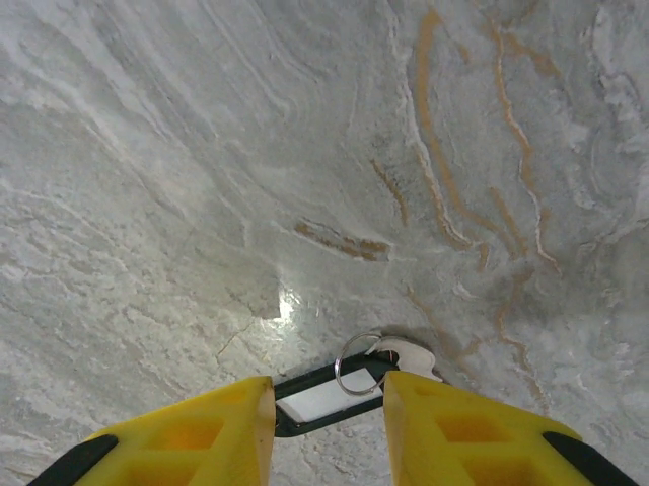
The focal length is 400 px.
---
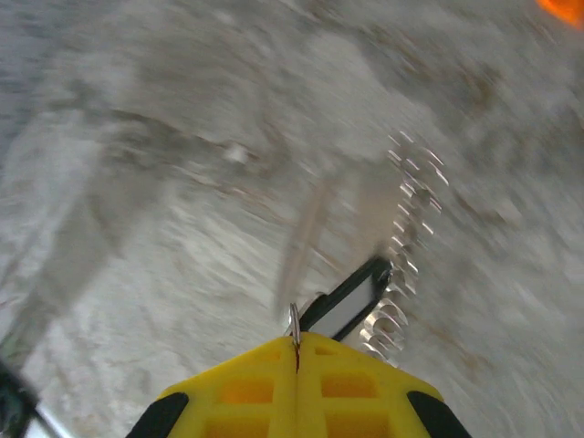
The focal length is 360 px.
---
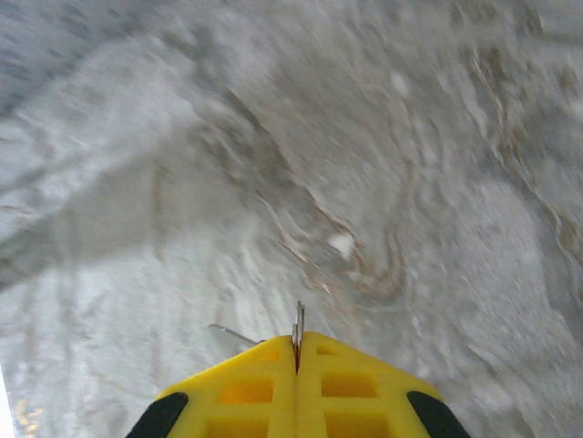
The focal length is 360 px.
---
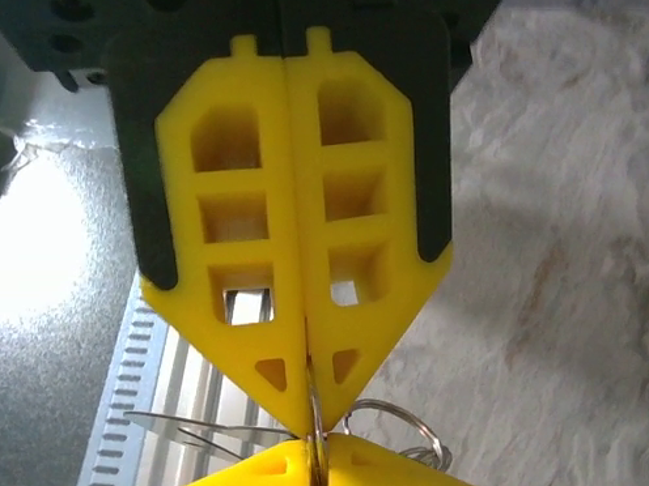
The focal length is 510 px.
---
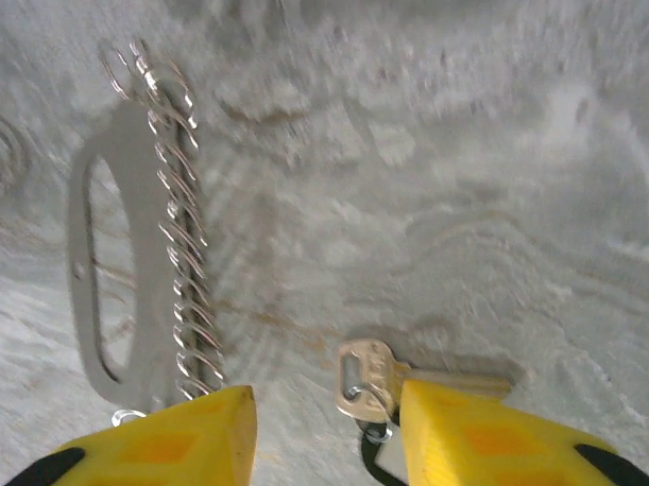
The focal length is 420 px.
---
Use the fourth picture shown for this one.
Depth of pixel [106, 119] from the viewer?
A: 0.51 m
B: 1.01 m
A
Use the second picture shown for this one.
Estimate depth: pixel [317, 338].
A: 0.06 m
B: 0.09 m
B
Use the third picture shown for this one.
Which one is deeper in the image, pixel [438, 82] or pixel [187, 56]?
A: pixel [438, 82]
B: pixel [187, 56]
B
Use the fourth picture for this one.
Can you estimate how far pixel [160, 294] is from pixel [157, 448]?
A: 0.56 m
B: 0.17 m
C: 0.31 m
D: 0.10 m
C
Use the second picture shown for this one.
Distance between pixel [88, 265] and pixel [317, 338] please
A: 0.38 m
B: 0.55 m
A
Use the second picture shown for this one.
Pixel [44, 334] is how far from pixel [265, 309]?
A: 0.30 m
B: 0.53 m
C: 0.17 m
A
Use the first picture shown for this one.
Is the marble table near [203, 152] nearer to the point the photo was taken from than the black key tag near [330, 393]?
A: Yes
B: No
A
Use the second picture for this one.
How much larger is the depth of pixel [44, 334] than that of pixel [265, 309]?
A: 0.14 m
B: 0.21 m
A
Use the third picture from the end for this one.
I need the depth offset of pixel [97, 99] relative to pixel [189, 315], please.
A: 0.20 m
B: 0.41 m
A
